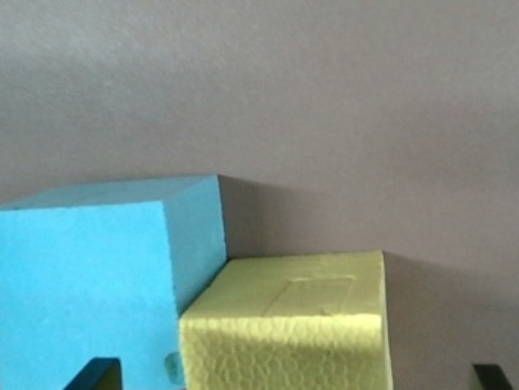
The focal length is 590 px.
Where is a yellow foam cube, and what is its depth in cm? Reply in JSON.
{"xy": [283, 338], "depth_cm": 16.7}
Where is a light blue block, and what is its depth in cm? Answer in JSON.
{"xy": [93, 270], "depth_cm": 17.5}
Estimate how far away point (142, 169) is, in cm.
23.0
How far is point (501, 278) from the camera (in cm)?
22.3
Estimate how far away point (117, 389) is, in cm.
15.0
